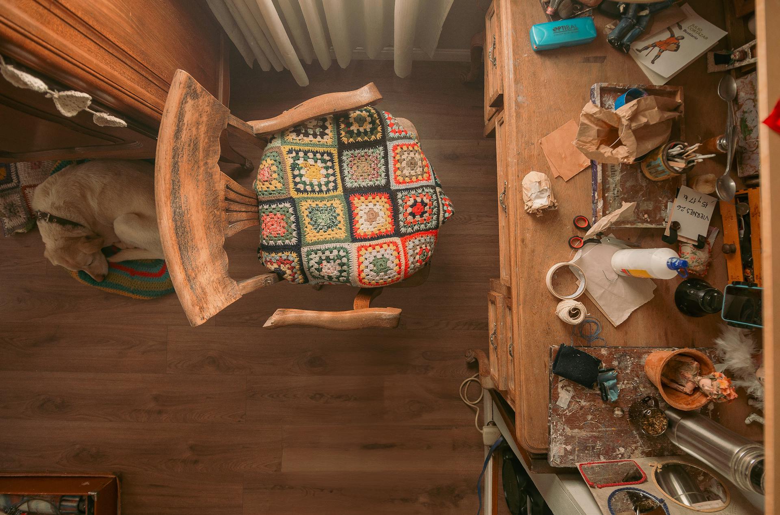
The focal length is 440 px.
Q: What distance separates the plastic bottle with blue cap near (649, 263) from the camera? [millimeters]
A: 794
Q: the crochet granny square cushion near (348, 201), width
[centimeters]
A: 44.3
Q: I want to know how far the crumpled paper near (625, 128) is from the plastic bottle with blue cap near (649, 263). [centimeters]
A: 24.5
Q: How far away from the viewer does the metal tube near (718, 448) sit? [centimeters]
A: 79.5
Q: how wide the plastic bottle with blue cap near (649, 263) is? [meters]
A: 0.051
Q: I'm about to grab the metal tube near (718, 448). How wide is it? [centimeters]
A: 7.2
